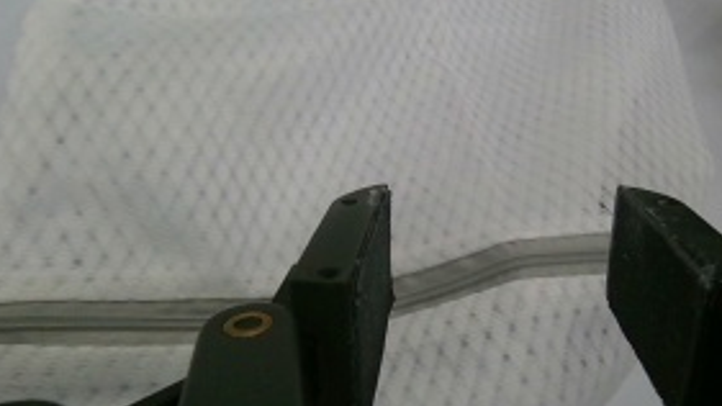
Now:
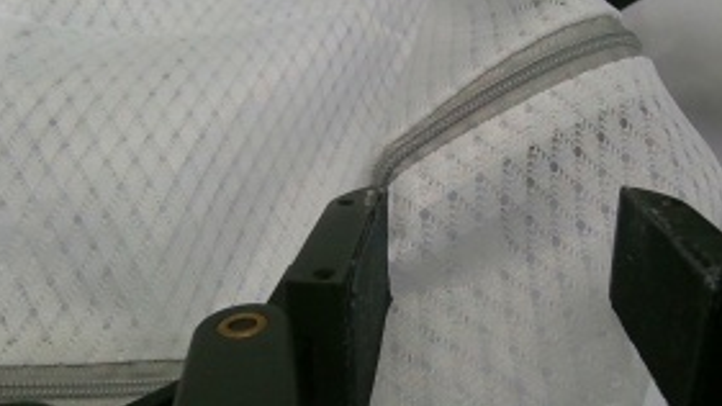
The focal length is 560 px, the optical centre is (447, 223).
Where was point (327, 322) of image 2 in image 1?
on the gripper
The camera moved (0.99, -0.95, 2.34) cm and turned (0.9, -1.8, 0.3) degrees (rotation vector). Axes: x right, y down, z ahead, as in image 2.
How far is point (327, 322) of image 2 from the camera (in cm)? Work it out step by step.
In image 1: it moves with the camera, so can't triangulate
Depth ≈ 7.6 cm
